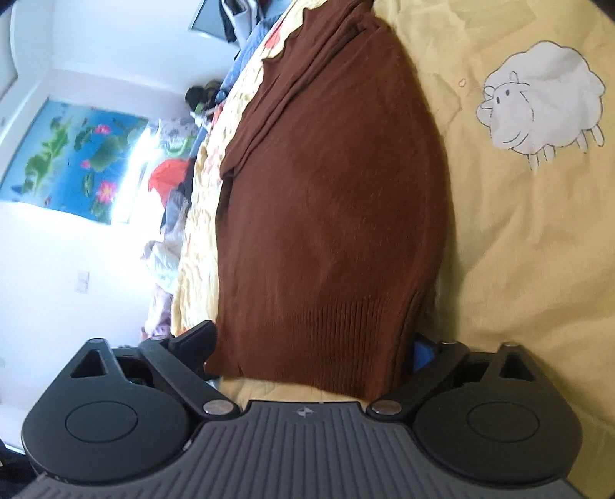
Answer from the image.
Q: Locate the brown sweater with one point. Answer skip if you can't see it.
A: (x=331, y=215)
